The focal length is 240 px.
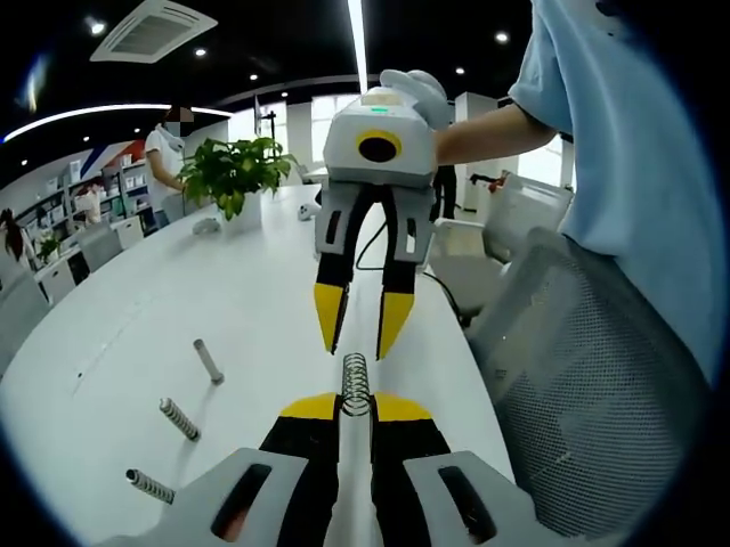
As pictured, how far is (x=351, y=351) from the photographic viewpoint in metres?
0.271

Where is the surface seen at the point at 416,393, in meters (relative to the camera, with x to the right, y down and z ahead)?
(0.057, 0.110, 0.216)

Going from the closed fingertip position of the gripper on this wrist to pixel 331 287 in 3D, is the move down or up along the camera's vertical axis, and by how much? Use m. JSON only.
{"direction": "up", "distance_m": 0.055}

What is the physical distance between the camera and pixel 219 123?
4242 millimetres

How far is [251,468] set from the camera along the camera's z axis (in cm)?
4.6

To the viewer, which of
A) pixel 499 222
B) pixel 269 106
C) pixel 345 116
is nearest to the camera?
pixel 345 116

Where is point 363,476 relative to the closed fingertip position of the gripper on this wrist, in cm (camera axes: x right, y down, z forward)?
(-0.1, 9.3, 2.8)

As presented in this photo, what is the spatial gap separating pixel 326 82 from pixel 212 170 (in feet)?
16.064

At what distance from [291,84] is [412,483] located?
563.6 cm

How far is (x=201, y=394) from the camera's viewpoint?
0.201 m

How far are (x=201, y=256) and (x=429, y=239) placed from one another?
0.607 meters

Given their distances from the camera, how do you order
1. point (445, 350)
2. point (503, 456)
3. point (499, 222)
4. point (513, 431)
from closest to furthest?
point (503, 456)
point (513, 431)
point (445, 350)
point (499, 222)

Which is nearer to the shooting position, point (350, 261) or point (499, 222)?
point (350, 261)

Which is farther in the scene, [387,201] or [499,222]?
[499,222]

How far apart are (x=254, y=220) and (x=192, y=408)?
0.652 m

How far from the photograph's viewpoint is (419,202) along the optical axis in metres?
0.169

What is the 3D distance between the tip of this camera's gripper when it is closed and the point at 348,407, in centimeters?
1.2

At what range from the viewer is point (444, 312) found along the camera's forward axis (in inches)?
13.06

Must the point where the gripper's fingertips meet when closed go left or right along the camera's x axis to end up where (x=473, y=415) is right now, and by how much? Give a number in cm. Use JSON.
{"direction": "right", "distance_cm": 10.6}

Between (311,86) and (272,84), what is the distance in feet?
3.308

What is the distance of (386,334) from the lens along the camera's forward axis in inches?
6.14

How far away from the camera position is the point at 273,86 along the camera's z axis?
11.474 feet

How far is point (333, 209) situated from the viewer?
0.561 feet

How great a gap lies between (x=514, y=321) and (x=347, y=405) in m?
0.224

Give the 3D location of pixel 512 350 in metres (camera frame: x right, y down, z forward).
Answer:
(0.179, 0.079, 0.233)

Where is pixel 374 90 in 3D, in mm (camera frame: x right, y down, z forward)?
(10, -126, 120)

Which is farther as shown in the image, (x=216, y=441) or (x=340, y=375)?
(x=340, y=375)
